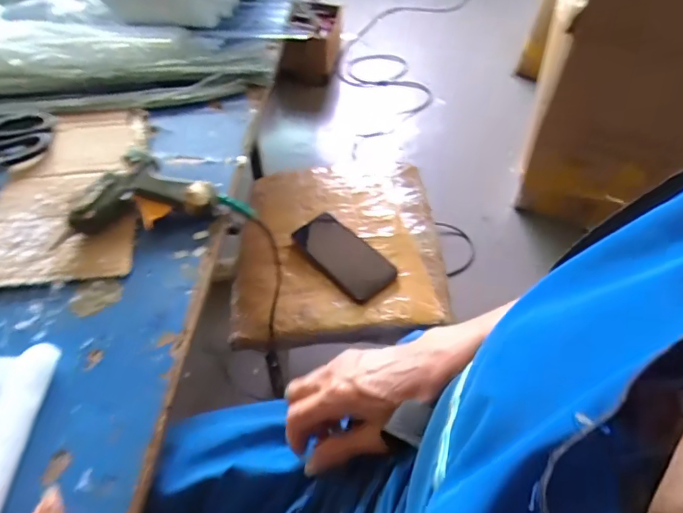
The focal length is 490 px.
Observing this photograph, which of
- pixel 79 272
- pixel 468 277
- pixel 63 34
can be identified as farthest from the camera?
pixel 468 277

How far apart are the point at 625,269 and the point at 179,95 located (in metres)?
0.58

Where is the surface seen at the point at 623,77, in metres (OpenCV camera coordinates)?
(0.570, -0.361, 0.992)

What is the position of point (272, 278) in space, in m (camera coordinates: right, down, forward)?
(-0.102, 0.032, 0.724)

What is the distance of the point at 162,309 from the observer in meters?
0.43

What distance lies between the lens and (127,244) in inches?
18.80

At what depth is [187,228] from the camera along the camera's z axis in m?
0.49

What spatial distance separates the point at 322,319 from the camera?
26.78 inches

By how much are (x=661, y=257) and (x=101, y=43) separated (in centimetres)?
70.2

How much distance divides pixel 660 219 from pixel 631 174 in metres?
1.09

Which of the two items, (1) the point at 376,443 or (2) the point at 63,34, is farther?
(2) the point at 63,34

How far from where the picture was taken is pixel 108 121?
0.61 metres

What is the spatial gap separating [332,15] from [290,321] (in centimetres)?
169.4

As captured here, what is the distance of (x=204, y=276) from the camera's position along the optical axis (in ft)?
1.50

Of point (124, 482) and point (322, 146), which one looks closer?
point (124, 482)

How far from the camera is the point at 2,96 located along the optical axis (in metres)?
0.62

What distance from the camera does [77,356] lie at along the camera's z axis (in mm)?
402

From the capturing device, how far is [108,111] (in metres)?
0.62

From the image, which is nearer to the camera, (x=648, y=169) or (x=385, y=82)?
(x=648, y=169)

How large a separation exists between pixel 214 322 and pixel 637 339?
1131 millimetres

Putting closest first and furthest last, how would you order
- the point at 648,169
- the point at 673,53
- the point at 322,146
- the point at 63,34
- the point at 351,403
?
1. the point at 351,403
2. the point at 63,34
3. the point at 673,53
4. the point at 648,169
5. the point at 322,146

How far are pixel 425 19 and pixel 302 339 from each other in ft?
6.49

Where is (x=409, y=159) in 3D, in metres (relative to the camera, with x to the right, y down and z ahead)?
(0.226, -0.322, 1.634)
